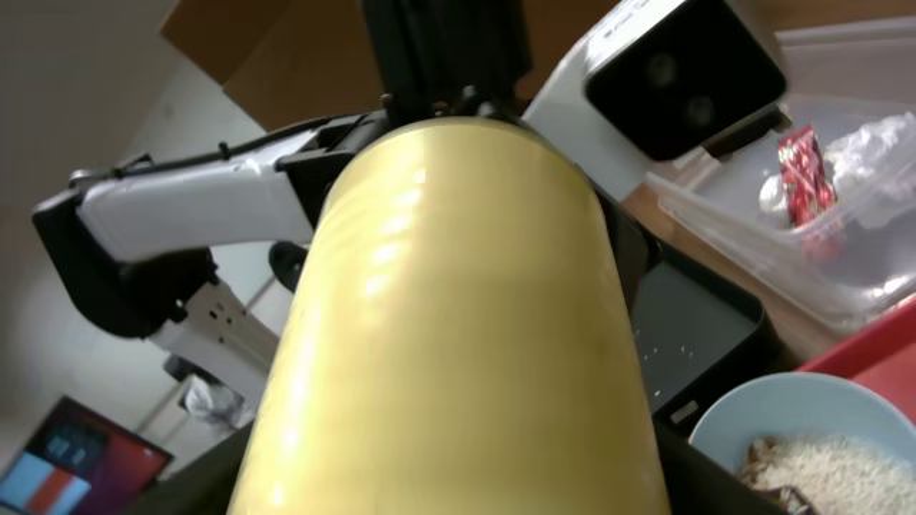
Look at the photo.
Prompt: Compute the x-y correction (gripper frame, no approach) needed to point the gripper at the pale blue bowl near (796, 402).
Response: right: 21 centimeters; down: 13 centimeters

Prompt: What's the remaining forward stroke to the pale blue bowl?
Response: 15 centimeters

